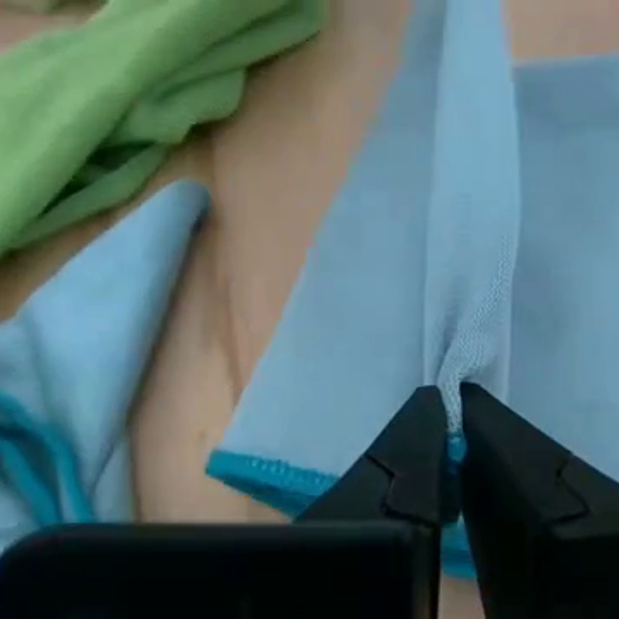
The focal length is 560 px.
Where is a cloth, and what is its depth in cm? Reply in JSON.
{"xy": [38, 143], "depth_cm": 20.7}
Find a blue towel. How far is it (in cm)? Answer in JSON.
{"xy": [535, 153], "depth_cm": 18.7}
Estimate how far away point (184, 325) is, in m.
0.193
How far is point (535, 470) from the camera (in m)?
0.070
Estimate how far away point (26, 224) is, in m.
0.216
